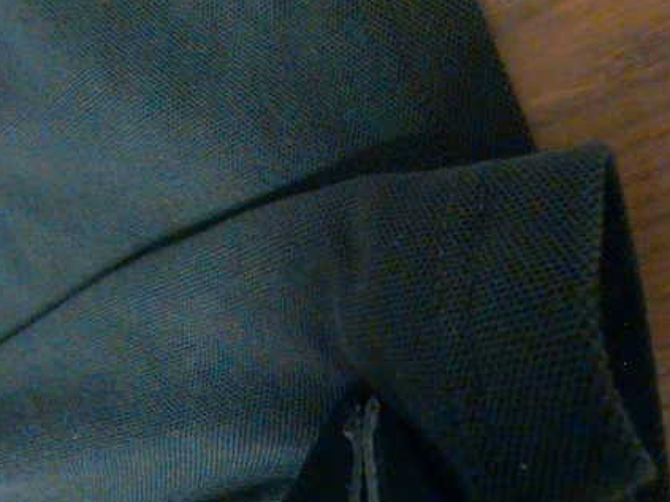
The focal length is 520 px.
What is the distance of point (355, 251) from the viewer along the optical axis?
0.286ft

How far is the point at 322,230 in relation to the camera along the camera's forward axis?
0.303 ft

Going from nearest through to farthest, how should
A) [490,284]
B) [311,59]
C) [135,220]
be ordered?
[490,284] → [311,59] → [135,220]

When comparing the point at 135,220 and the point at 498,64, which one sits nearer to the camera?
the point at 498,64

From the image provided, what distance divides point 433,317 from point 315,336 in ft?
0.10

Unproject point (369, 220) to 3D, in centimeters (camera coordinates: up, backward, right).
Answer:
(0.5, -8.5, 0.6)

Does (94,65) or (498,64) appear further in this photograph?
(94,65)

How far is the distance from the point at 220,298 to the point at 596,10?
3.23 inches

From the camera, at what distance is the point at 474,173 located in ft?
0.24

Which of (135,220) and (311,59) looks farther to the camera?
(135,220)

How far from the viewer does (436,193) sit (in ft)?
0.25

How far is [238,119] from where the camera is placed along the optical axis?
0.325 feet

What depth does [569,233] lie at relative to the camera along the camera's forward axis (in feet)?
0.21

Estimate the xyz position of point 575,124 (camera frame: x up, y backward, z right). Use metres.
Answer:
(0.020, -0.078, 0.038)

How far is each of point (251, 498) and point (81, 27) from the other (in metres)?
0.11

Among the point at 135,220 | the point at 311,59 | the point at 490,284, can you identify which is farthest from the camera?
the point at 135,220

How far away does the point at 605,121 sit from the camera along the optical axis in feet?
0.25

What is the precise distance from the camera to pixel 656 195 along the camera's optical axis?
0.07m

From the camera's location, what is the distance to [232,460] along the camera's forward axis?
4.22 inches

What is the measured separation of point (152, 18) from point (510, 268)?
8.6 centimetres

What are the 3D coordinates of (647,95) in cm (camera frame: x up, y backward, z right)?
(2.3, -7.4, 4.7)
